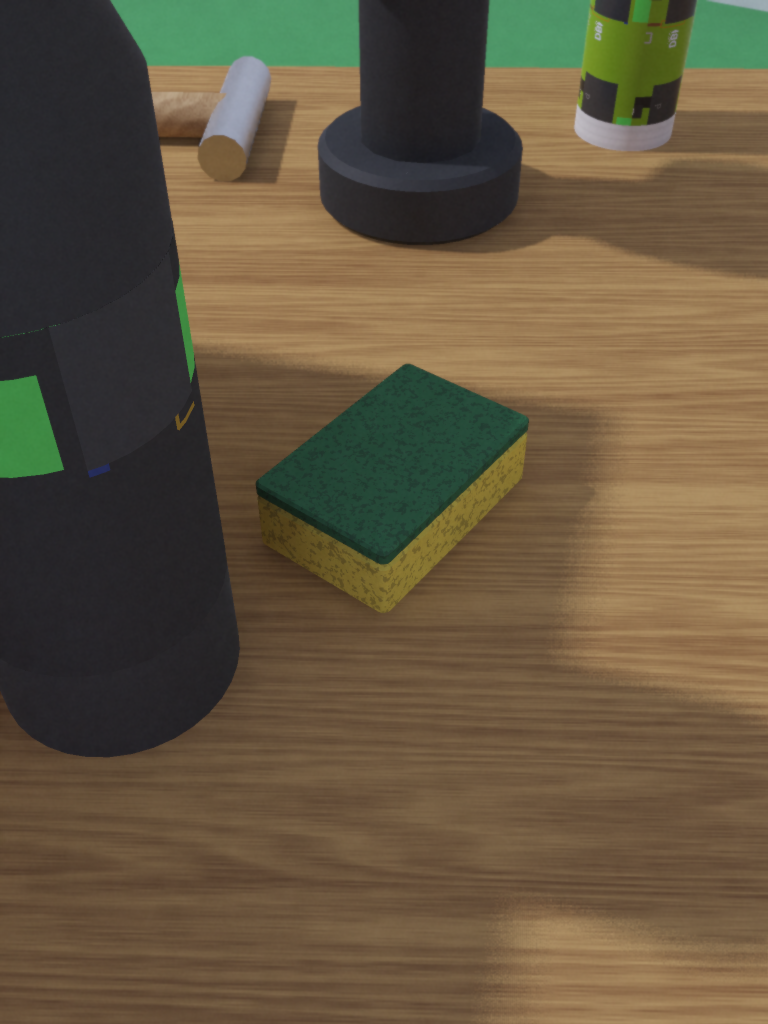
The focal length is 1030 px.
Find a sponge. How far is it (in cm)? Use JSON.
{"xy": [392, 484], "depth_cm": 34.8}
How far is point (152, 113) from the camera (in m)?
0.212
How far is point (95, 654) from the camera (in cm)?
27.4
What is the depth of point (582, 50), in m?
2.561
